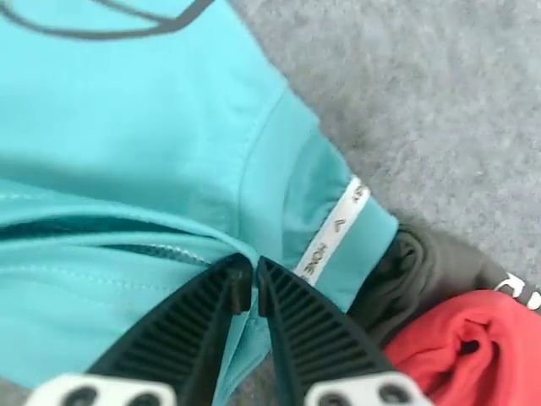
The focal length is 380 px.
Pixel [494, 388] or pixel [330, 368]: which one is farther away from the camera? Pixel [494, 388].
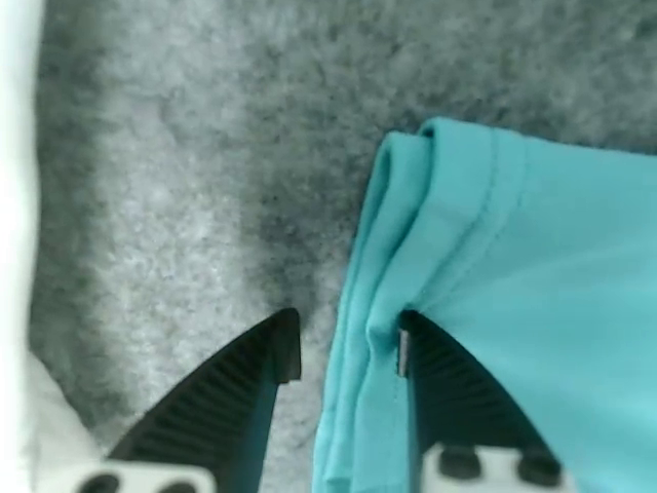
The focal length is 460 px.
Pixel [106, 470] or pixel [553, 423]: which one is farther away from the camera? Pixel [553, 423].
